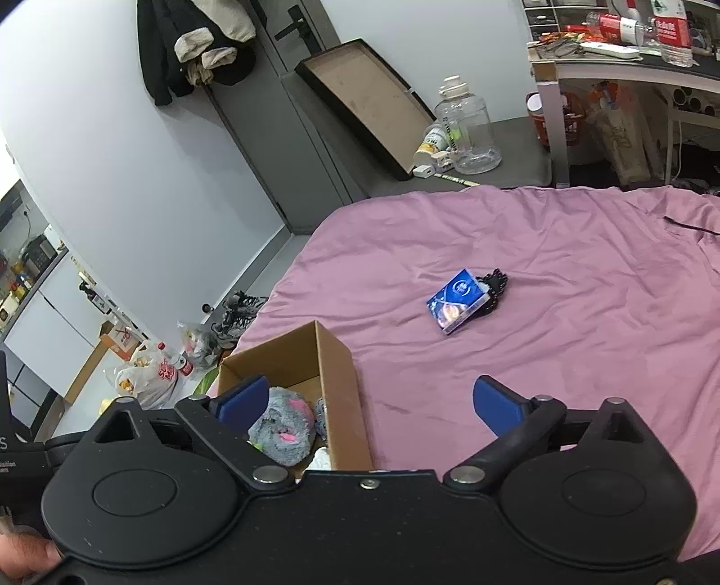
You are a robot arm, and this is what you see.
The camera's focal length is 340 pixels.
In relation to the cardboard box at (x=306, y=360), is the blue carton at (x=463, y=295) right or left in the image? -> right
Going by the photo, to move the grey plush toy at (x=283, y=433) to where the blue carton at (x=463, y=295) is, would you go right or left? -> right
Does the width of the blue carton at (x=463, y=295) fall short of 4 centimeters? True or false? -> False.
